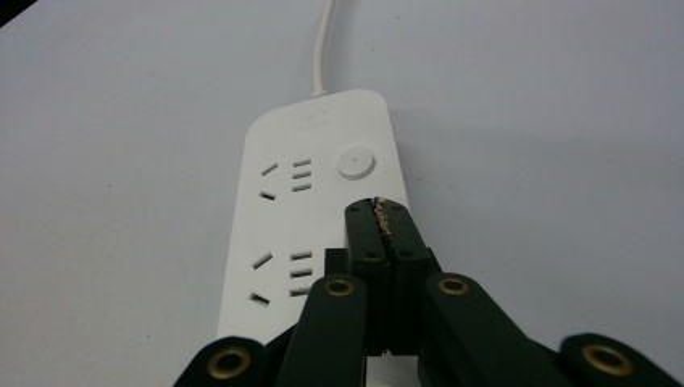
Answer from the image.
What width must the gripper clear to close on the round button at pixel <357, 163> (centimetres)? 1.4 cm
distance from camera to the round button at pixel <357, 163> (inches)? 5.3 in
